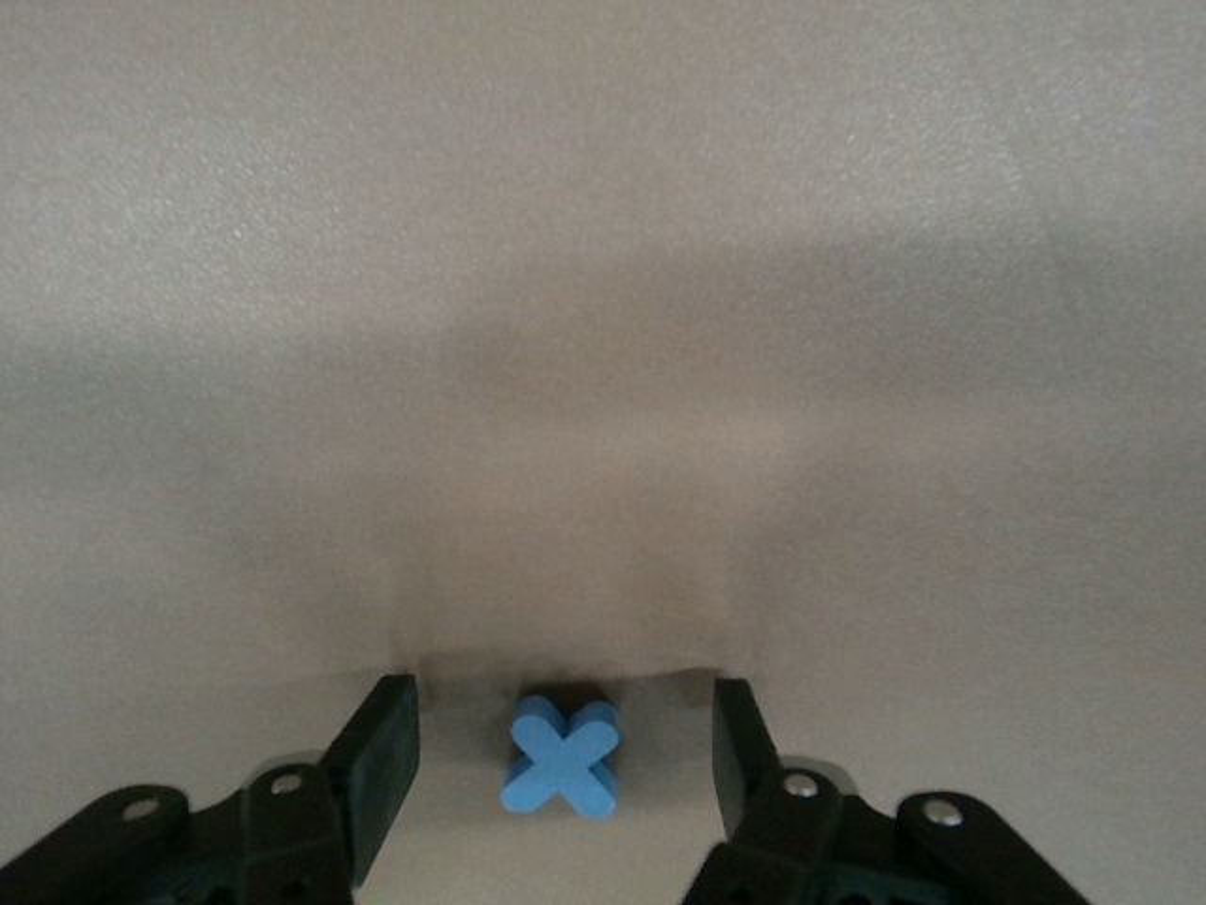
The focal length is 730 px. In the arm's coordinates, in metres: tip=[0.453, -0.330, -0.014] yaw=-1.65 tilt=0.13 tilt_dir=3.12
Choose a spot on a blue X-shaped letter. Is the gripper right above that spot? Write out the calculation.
Blue X-shaped letter: pixel (562, 753)
Going straight down, the gripper lands at: (563, 736)
Offset right in the picture ≈ 0.001 m
Offset up in the picture ≈ 0.005 m (measured parallel to the ground, though from here the point appears below the landing spot)
Picture right, in the arm's axes = (cos(yaw), sin(yaw)) = (cos(-1.65), sin(-1.65)) = (-0.079, -0.997)
Picture up, in the arm's axes = (-sin(yaw), cos(yaw)) = (0.997, -0.079)
Move = offset right × picture right + offset up × picture up = 0.001 × (-0.079, -0.997) + 0.005 × (0.997, -0.079) = (0.005, -0.001) m
Goal = tip + move = (0.453, -0.330) + (0.005, -0.001) = (0.458, -0.331) m
Length of the move = √(0.005² + (-0.001)²) = 0.005 m
Lined up (within 0.02 m)? 0.005 < 0.02, so yes
